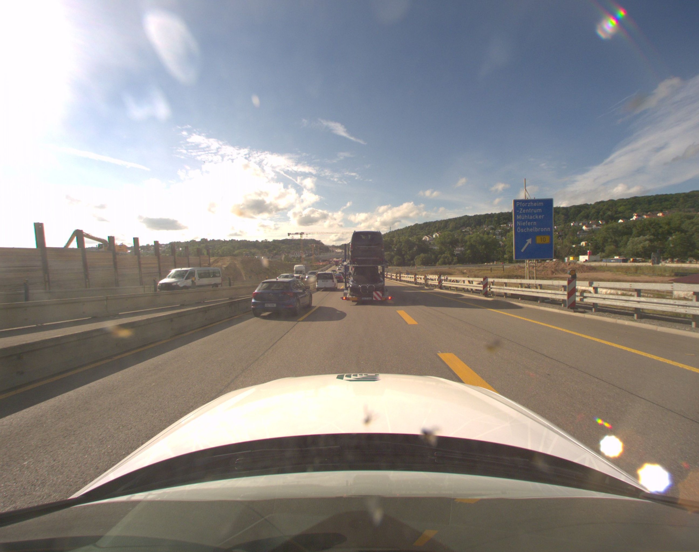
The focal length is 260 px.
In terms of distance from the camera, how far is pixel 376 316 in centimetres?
946

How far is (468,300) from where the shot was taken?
1447cm

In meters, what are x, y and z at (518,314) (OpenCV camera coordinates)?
(5.87, 1.41, 9.37)

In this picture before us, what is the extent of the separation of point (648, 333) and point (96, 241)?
86.2m

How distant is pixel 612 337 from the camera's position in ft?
19.6

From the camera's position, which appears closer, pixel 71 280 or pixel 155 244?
pixel 71 280

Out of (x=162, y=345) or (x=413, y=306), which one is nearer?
(x=162, y=345)

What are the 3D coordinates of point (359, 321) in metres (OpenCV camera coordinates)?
(0.18, 1.51, 8.48)

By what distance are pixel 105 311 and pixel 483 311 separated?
49.0 ft

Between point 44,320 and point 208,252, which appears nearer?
point 44,320

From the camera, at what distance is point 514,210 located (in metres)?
13.1

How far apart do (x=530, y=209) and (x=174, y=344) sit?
50.8 feet

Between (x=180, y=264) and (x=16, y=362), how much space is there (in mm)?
39591

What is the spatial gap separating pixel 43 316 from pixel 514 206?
1941 cm

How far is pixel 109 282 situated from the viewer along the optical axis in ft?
86.2

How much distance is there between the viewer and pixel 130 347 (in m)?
5.49

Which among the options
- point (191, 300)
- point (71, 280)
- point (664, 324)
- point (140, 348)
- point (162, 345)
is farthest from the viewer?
point (71, 280)

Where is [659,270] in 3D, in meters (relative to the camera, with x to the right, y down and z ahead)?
(80.34, -1.00, 68.79)

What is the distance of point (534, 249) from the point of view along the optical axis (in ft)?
42.9

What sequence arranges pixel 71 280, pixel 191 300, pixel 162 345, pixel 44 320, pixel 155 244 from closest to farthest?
pixel 162 345 → pixel 44 320 → pixel 191 300 → pixel 71 280 → pixel 155 244

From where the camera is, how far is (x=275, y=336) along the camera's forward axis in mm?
6609

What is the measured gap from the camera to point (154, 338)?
6.19 meters

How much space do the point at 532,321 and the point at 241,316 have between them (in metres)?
9.96
